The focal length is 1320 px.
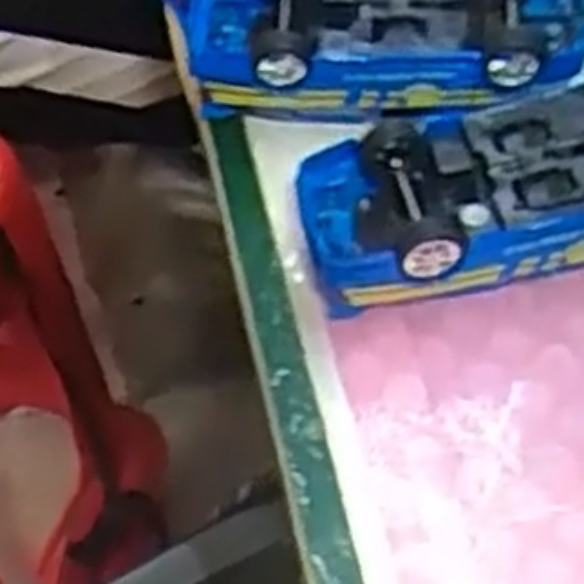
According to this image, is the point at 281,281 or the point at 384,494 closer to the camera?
the point at 384,494

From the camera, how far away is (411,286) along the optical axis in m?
0.409

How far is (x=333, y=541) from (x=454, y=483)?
1.60 inches

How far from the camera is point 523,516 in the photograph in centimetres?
38.5

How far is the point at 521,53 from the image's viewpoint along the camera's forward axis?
0.453 m

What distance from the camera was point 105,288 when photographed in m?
1.366

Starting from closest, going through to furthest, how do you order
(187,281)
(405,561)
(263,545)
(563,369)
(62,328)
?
(405,561) → (563,369) → (263,545) → (62,328) → (187,281)

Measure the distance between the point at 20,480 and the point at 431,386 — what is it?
1.048m

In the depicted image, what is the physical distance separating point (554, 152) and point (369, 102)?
7.1 cm

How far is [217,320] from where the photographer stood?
4.261 ft

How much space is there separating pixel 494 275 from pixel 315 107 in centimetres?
9.7

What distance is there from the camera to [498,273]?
0.417 meters

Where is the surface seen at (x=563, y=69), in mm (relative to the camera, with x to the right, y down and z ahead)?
(91, -75, 465)

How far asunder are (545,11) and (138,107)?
0.531 m

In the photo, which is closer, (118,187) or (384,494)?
(384,494)

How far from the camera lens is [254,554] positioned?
50.6 centimetres

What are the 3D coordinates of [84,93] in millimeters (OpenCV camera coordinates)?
(-152, -145, 969)

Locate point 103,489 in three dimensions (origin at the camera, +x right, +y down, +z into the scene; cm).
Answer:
(-14.1, 14.8, 97.6)

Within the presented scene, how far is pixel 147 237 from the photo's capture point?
4.416ft

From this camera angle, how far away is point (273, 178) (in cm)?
49.6

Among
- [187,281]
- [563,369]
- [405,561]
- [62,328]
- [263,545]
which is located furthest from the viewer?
[187,281]

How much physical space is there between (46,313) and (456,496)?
0.519 metres

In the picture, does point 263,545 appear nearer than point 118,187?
Yes
